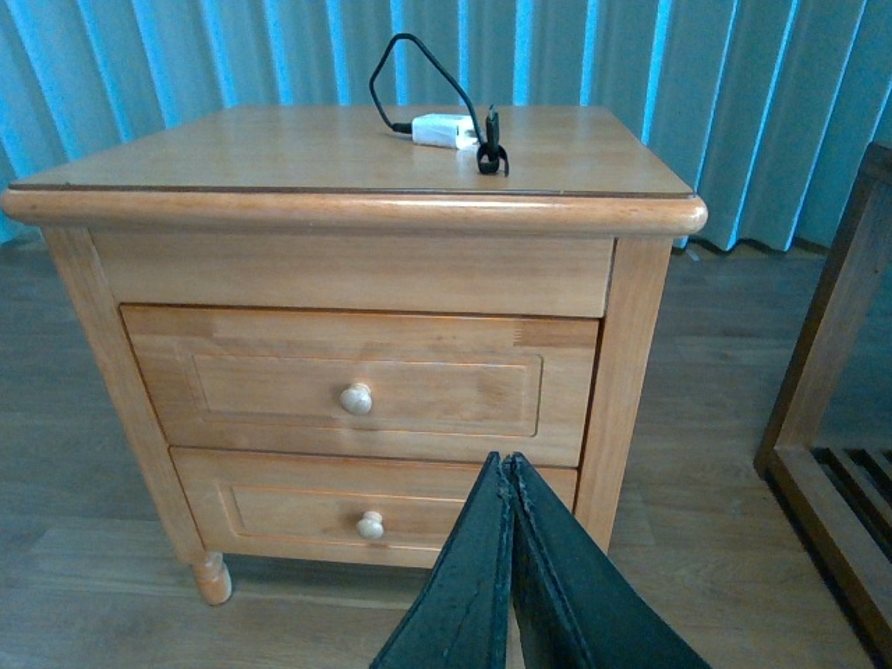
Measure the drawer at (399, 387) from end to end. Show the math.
Real size ≈ 36.6 cm
Endpoints: (146, 379), (589, 393)
Size in the image = √((589 − 146)² + (393 − 379)²) = 443 px
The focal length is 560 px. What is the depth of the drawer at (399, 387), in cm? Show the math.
Distance from the camera = focal length × real size ÷ size in the image = 560 × 36.6 ÷ 443 = 46.3 cm
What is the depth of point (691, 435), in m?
0.900
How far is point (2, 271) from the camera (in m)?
1.487
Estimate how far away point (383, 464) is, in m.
0.491
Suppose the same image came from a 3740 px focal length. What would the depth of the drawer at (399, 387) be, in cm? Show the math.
Distance from the camera = focal length × real size ÷ size in the image = 3740 × 36.6 ÷ 443 = 309.0 cm
